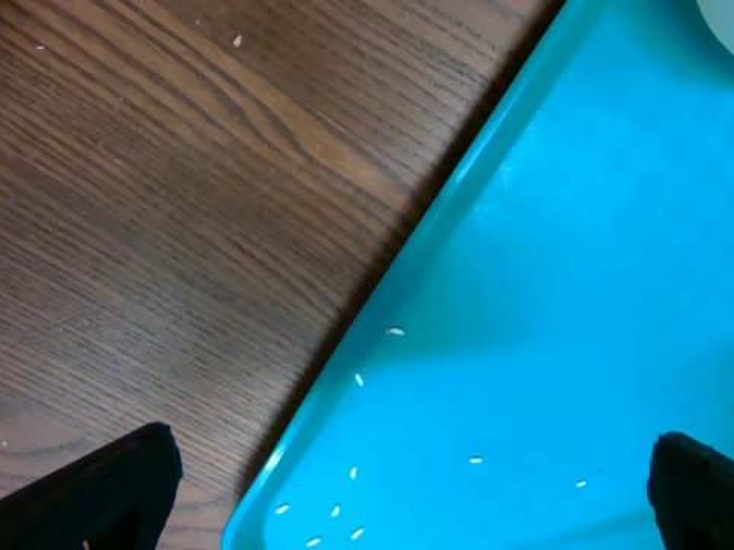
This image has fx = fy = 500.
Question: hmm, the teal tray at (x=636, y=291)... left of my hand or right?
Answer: Going by the photo, right.

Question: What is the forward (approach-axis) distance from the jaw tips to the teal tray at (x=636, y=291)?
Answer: Roughly 11.6 cm.

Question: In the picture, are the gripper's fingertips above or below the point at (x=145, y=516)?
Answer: In the picture, the gripper's fingertips are above the point at (x=145, y=516).

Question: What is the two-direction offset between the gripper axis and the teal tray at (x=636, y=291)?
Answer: Shift 9.5 cm to the right and 2.6 cm down.

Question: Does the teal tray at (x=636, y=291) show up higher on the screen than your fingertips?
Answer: Yes.

